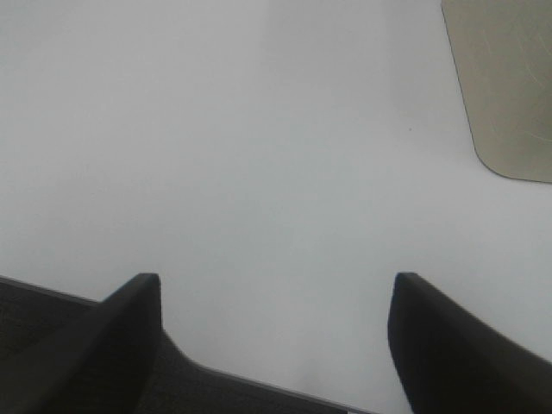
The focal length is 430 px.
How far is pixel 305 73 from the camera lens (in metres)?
0.480

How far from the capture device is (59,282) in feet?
1.095

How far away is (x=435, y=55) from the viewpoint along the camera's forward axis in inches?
20.12

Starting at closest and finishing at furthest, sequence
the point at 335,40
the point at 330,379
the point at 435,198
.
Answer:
the point at 330,379
the point at 435,198
the point at 335,40

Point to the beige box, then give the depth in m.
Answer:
(508, 86), 0.390 m

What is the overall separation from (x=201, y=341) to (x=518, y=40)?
36.1 centimetres

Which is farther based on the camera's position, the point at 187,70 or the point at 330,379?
the point at 187,70

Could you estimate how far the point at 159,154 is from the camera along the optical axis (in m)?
0.405

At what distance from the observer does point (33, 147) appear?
0.398 meters

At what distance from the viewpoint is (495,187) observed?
0.414 meters

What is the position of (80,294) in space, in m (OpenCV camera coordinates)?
(-0.148, 0.078, 0.329)

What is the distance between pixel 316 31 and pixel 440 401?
1.607ft

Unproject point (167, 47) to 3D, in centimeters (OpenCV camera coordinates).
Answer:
(-12.1, -16.2, 48.6)

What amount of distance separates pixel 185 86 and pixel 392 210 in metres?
0.246

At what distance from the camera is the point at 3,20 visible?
489 mm

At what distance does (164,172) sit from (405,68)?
0.296 metres

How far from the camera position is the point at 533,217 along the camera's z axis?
1.308 ft
